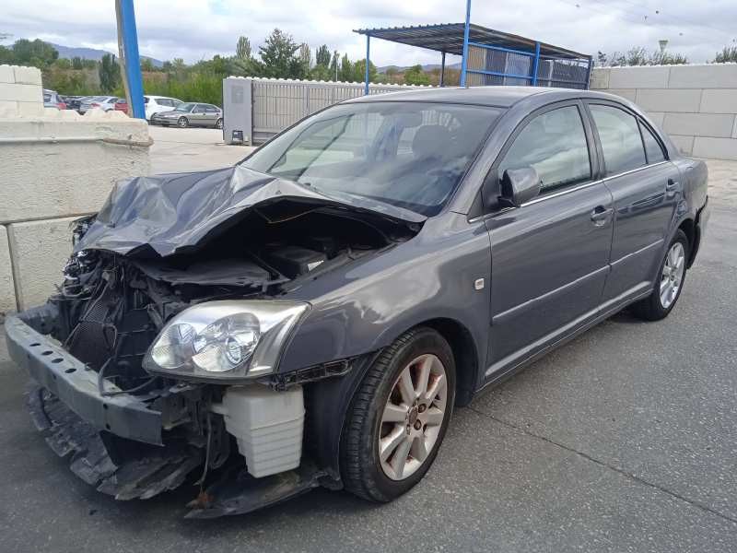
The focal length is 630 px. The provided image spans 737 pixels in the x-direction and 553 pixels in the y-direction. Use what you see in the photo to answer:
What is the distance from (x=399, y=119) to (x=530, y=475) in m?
1.94

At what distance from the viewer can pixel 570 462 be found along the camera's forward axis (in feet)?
9.69

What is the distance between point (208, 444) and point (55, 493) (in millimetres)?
871

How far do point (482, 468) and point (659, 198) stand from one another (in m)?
2.43

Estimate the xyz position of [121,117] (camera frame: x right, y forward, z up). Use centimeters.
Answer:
(-193, 493, 124)

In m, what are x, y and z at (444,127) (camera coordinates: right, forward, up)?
(0.40, 3.29, 0.78)

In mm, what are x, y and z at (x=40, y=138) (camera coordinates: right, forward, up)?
(-2334, 4496, 981)

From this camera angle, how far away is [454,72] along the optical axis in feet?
74.7

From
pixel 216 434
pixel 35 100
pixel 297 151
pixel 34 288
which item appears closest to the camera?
pixel 216 434

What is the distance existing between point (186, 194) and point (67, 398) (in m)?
1.02

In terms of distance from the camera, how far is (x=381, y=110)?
3.63 m

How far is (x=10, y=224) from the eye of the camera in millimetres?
4465

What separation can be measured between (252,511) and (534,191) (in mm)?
1860

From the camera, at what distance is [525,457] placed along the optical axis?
2.98 metres

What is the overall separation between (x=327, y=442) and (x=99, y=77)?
225ft

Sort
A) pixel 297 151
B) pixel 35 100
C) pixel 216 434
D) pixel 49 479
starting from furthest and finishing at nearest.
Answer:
1. pixel 35 100
2. pixel 297 151
3. pixel 49 479
4. pixel 216 434

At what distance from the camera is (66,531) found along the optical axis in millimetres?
2398

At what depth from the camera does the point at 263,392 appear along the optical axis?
2186 mm

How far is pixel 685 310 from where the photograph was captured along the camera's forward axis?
5242 mm

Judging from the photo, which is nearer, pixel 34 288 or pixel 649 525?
pixel 649 525

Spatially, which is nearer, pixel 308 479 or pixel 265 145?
pixel 308 479

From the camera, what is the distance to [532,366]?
4.02 metres

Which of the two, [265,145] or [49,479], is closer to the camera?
[49,479]
